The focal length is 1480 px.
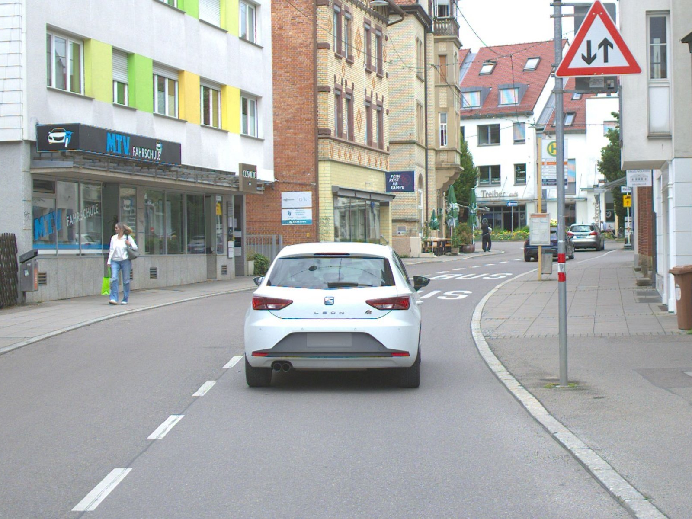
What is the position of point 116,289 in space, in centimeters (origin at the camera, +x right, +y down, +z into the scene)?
(-486, 62, 3146)

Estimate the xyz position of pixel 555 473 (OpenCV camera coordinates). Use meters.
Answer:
(1.37, 1.39, 9.65)

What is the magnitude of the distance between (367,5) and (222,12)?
17.2 meters

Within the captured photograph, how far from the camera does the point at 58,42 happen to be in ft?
107

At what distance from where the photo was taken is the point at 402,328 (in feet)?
45.1

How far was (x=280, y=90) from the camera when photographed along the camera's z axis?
161ft

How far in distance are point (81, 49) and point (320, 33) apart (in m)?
23.2

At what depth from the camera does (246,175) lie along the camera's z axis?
4236cm

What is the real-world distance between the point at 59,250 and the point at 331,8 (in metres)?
26.0

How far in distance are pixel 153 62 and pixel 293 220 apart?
19.5m

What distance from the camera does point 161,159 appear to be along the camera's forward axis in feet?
117

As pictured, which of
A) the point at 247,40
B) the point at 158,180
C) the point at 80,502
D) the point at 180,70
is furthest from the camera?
the point at 247,40

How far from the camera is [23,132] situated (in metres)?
31.6

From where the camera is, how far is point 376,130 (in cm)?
6171

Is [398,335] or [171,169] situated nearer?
[398,335]

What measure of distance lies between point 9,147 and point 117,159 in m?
2.61

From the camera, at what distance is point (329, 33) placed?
56271 millimetres

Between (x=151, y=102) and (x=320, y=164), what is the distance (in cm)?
1918

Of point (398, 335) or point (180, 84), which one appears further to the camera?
point (180, 84)

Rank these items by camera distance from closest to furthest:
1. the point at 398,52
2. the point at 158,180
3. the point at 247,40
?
the point at 158,180 < the point at 247,40 < the point at 398,52

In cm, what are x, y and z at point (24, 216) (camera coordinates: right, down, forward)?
(-685, -91, 3168)

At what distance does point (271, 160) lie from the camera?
48.0m

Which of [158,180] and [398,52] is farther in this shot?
[398,52]
